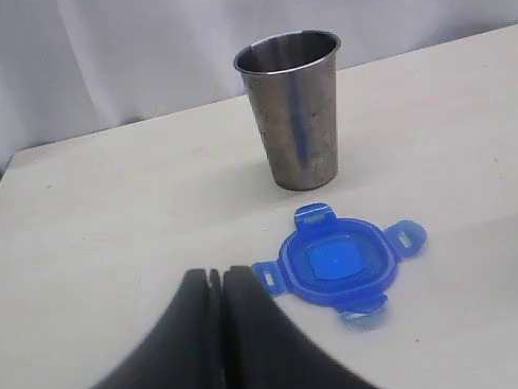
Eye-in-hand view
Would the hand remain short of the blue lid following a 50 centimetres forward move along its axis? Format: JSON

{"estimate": false}

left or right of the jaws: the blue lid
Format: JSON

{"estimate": "right"}

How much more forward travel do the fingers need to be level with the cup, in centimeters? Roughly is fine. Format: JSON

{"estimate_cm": 31}

